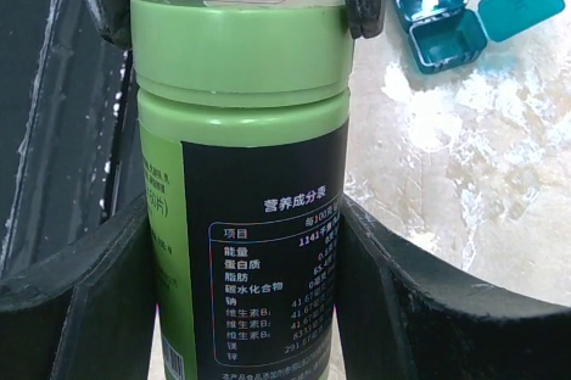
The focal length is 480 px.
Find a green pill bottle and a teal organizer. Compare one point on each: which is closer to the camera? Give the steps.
Green pill bottle: pixel (244, 67), depth ≈ 8.6 cm
Teal organizer: pixel (446, 33), depth ≈ 28.6 cm
Depths: 8.6 < 28.6
Closer: green pill bottle
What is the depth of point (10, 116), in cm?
33.1
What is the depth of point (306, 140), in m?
0.095
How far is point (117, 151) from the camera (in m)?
0.318
